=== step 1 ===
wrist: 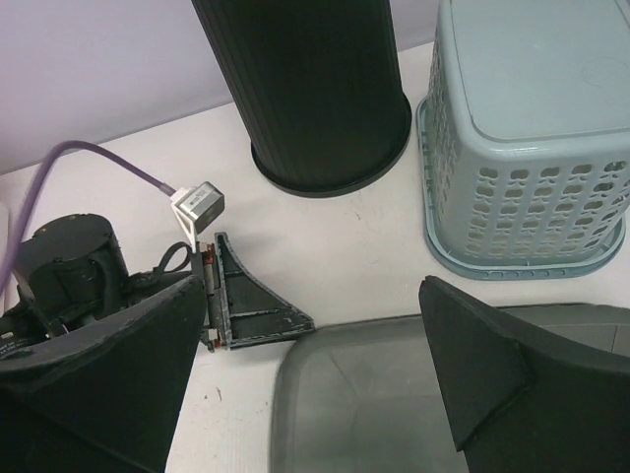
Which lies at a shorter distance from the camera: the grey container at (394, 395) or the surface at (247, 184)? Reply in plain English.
Going with the grey container at (394, 395).
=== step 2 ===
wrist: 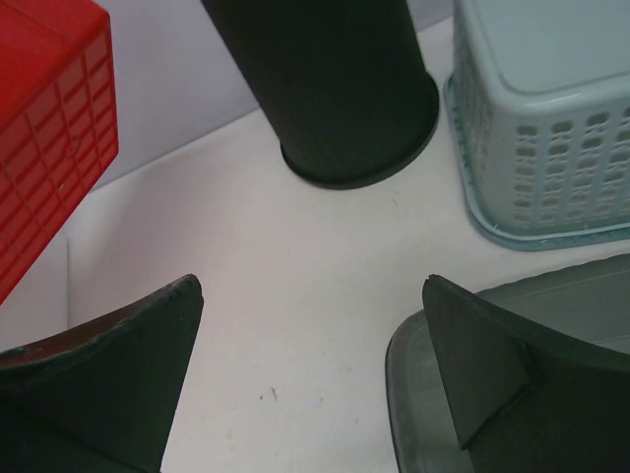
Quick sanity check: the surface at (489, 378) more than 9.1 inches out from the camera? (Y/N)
N
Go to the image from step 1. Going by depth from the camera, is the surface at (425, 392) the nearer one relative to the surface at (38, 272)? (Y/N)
N
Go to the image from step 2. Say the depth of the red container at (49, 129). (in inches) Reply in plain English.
I'd say 13.3 inches.
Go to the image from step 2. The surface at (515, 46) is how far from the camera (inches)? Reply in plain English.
Its depth is about 11.5 inches.
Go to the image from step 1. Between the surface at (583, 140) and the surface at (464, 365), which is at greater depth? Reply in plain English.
The surface at (583, 140).
